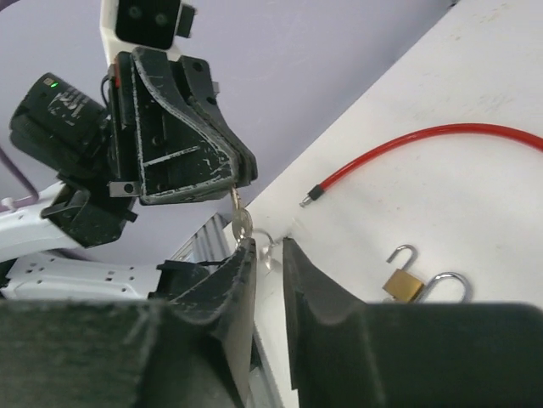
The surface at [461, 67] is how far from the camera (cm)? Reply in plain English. Roughly 53.3 cm.
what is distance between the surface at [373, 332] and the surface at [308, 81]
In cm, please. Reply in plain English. Somewhere around 74.0 cm.
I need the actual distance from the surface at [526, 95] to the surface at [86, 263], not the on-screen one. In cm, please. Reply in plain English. Roughly 63.0 cm in a straight line.
